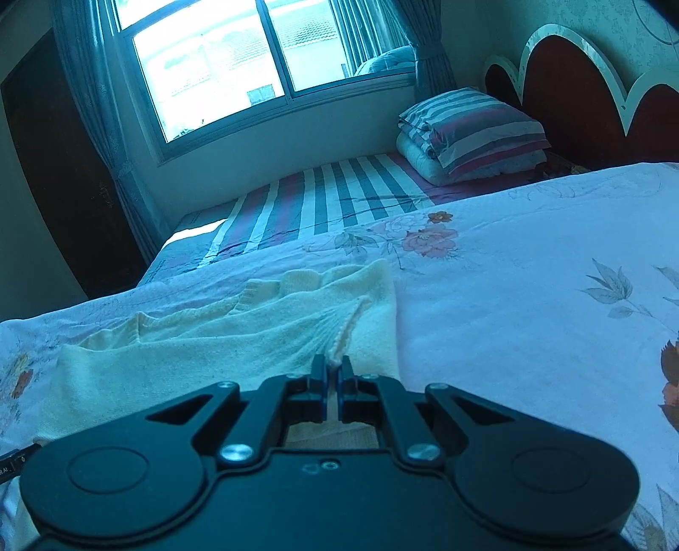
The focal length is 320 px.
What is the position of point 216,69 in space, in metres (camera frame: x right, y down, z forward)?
(-0.683, -1.296, 1.439)

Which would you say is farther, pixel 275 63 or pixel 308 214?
pixel 275 63

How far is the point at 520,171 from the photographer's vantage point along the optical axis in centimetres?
105.0

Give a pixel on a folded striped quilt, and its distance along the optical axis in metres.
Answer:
[475, 131], 0.984 metres

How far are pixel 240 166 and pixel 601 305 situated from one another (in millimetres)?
1849

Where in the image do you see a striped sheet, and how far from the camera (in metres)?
(322, 198), 1.323 metres

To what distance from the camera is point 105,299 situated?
428 mm

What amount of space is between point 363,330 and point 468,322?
77 mm

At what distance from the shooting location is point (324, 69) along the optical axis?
97.74 inches

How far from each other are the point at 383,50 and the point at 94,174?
2.72m

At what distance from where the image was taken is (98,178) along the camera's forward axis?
156.1 cm

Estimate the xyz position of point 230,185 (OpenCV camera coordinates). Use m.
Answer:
(-0.611, -0.621, 1.756)

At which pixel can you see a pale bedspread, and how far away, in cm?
(530, 305), 20.5 cm

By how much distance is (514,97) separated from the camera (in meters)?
1.20

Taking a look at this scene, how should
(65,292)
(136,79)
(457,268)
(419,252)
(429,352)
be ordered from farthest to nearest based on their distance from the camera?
(65,292), (136,79), (419,252), (457,268), (429,352)

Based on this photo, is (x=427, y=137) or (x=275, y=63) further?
(x=275, y=63)

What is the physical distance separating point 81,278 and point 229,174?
152.4 cm

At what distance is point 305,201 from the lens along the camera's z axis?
4.405ft

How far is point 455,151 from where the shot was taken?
102.1cm

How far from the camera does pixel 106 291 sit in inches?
79.11
